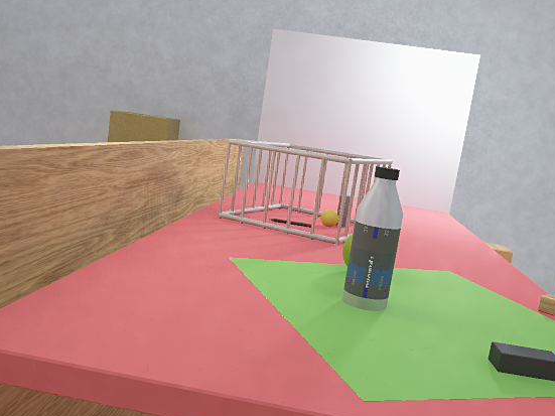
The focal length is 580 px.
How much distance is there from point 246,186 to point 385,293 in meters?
0.526

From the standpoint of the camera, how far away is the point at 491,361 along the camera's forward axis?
60.8 cm

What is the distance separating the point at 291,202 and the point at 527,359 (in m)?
0.635

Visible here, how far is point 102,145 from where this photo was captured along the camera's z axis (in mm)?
870

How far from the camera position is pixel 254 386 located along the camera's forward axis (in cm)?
47.5

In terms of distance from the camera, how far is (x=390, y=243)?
0.721 m

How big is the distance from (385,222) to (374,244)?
0.100ft

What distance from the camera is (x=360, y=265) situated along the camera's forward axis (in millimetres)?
727

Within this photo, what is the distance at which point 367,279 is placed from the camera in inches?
28.53

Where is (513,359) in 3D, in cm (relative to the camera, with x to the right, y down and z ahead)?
(23.5, 15.1, 58.3)

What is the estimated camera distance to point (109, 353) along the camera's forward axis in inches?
19.53

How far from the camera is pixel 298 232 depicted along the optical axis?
1.152 metres

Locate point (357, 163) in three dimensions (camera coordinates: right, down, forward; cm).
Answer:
(15.3, -8.5, 113.1)

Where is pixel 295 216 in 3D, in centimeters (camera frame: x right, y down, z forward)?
(4.4, 2.0, 141.8)

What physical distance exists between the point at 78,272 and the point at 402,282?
0.478 m

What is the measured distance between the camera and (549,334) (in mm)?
741
